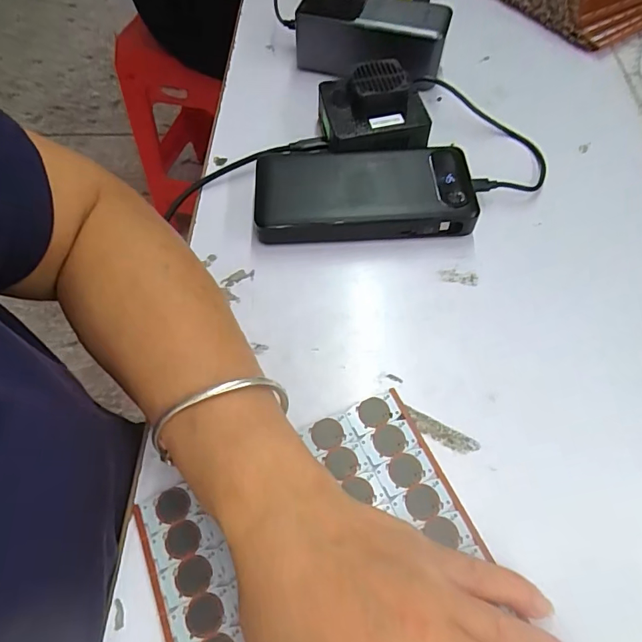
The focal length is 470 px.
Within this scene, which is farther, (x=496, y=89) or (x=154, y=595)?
(x=496, y=89)

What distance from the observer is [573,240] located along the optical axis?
357mm

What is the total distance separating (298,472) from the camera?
21.7 cm

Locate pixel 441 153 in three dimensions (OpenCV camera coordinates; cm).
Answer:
(9.3, -12.9, 36.1)

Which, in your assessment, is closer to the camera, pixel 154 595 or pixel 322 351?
pixel 154 595

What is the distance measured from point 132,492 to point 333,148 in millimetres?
274

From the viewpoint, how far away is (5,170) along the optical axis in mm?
213

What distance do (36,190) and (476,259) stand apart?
272 mm

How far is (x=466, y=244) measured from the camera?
345 millimetres

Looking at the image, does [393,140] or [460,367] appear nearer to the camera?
[460,367]

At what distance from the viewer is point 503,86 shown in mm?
445

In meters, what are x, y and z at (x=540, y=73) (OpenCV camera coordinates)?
(0.212, -0.239, 0.456)

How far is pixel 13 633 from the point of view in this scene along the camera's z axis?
17.2cm

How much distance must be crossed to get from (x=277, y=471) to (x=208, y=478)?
1.24 inches

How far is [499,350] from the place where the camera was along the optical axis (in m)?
0.30

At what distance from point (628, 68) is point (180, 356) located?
19.93 inches

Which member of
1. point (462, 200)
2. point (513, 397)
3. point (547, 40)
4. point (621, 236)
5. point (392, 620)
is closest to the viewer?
point (392, 620)

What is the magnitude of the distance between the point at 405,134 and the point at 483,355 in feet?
0.61

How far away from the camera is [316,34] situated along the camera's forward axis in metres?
0.42

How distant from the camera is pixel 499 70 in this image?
45.9cm

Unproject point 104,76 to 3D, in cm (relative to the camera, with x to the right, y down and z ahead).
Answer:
(-73.5, -83.1, 160.3)

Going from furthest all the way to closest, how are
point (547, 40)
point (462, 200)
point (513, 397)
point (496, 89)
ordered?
point (547, 40)
point (496, 89)
point (462, 200)
point (513, 397)

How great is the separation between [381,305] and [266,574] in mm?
180
